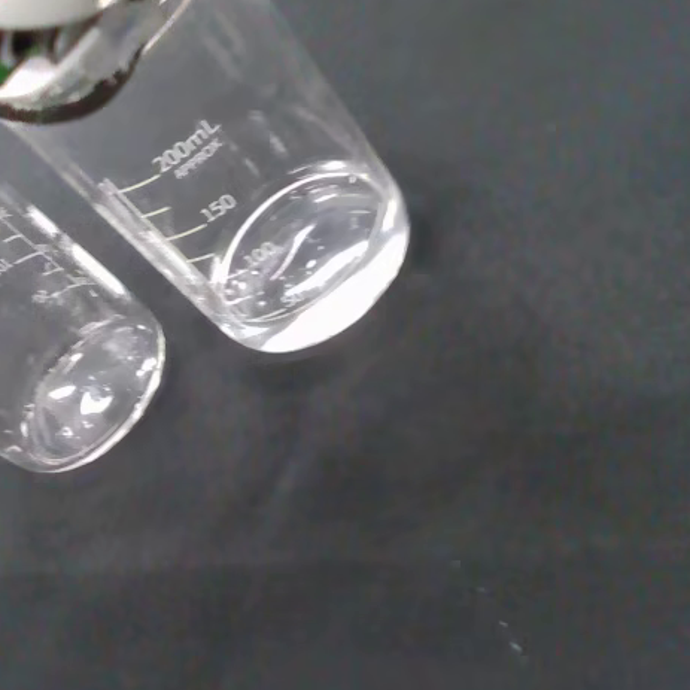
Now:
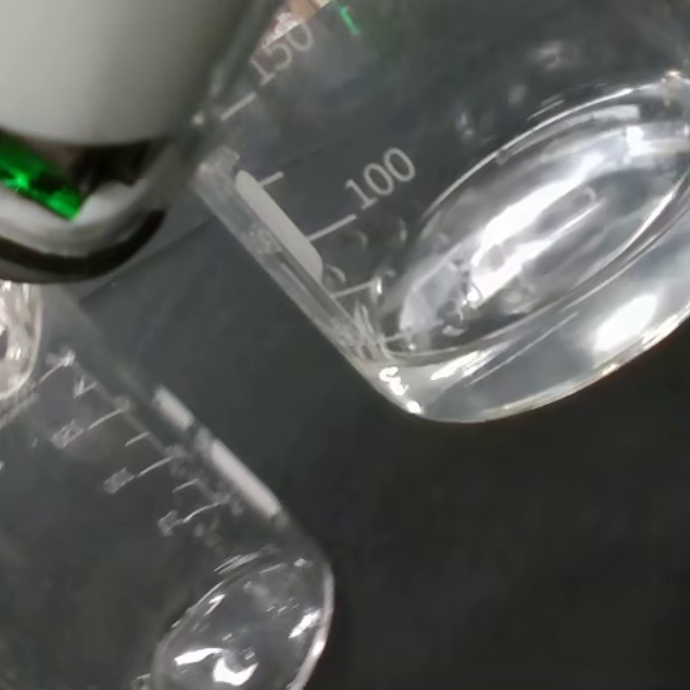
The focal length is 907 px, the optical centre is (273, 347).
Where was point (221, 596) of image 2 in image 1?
[84, 350]
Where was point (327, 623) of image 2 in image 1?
[160, 368]
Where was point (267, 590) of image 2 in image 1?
[118, 346]
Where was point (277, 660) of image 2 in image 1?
[127, 392]
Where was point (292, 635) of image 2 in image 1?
[137, 375]
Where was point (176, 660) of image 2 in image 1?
[51, 395]
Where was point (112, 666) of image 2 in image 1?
[7, 398]
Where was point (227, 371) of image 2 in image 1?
hidden
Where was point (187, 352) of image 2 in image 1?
hidden
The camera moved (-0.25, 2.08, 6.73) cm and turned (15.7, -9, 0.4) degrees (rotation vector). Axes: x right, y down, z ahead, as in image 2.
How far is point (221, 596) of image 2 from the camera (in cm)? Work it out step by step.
Match in image 1: (84, 350)
Lens distortion: small
Without the rotation = (84, 350) rotated by (-15.7, 9, -0.4) degrees = (226, 604)
Parallax in y = 604 − 596 = 8 px, too small to triangulate
Depth by eye ≈ 17.3 cm
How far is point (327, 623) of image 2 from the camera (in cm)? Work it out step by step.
Match in image 1: (160, 368)
Lens distortion: small
Without the rotation = (160, 368) rotated by (-15.7, 9, -0.4) degrees = (303, 624)
Parallax in x = 303 − 327 = -24 px
Pixels from centre = 303 − 273 = 30 px
Depth = (focal length × move right − pixels from centre × move ahead) / parallax = (907 × (-0.25) − 30 × 6.73) / (-24) = (-226.75 − 201.9) / (-24) = -428.65 / (-24) = 17.9 cm
